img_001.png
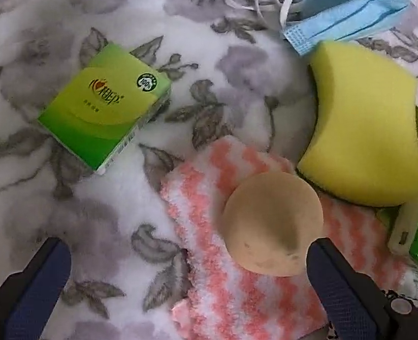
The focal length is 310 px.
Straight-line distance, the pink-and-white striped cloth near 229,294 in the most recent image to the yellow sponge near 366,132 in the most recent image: 0.11 m.
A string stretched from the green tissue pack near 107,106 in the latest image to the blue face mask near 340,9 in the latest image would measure 0.15 m.
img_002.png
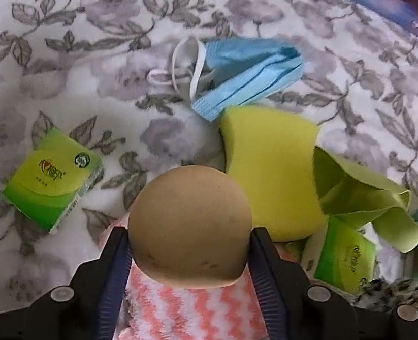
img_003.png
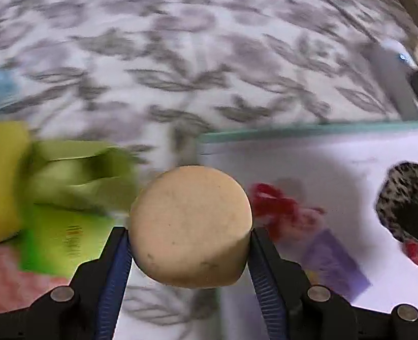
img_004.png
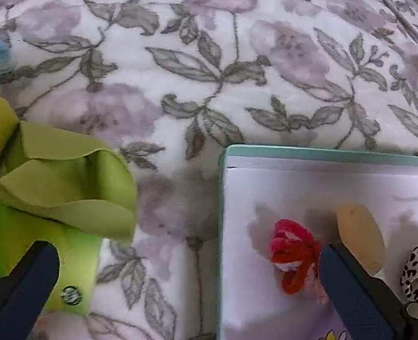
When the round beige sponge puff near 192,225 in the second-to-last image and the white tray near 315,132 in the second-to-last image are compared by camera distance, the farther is the white tray.
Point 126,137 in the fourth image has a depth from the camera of 0.20 m.
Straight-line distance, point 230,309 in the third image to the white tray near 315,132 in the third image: 0.16 m.
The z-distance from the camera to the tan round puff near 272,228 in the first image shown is 0.13 m.
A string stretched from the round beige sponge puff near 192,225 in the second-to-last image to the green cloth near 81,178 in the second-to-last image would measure 0.09 m.
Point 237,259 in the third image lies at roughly 0.11 m from the camera.
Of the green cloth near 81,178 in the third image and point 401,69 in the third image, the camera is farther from point 401,69 in the third image.
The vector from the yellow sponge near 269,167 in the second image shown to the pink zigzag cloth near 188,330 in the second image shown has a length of 0.12 m.
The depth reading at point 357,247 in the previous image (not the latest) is 0.24 m.
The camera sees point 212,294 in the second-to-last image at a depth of 0.21 m.
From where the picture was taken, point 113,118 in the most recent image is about 0.20 m away.
